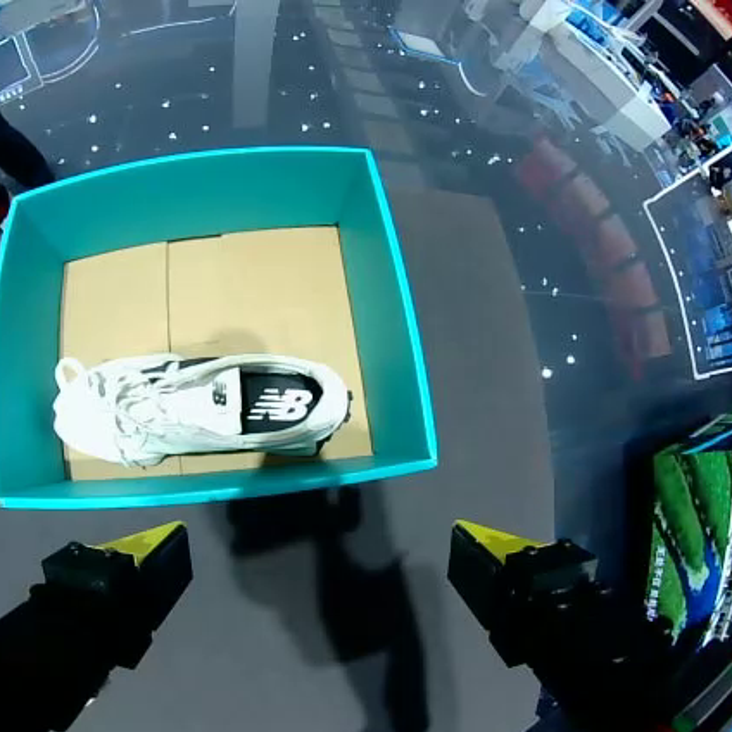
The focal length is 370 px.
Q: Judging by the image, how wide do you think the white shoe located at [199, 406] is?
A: Roughly 7.9 cm
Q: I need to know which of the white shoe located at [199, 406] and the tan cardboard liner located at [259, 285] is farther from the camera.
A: The tan cardboard liner
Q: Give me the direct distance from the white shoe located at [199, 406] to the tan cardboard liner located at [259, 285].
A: Roughly 18.4 cm
